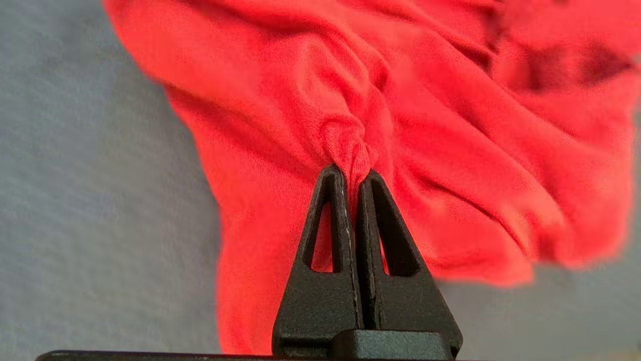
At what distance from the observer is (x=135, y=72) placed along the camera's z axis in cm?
17.5

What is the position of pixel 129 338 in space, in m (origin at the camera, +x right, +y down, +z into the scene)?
(-0.103, 0.083, 0.178)

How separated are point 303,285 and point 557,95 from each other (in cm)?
17.3

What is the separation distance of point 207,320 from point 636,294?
1.036 ft

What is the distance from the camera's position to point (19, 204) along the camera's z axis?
164mm

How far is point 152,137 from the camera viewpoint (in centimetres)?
17.7

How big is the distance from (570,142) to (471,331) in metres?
0.14

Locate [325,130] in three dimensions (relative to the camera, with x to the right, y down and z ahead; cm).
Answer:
(0.2, -2.1, 12.5)

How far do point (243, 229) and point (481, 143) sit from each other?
119 millimetres

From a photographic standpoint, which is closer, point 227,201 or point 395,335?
point 395,335

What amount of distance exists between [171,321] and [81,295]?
47 mm

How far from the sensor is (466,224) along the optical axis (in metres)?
0.16

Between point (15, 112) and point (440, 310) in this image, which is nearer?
point (440, 310)

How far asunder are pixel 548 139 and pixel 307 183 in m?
0.13

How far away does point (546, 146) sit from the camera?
165 mm

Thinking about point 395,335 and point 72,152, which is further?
point 72,152

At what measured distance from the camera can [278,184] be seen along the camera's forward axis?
0.14 m

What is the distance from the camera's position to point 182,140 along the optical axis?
0.590 ft

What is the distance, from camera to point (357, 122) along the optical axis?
12.9 centimetres

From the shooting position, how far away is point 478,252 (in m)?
0.16

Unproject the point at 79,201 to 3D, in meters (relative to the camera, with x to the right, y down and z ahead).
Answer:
(-0.124, 0.008, 0.169)
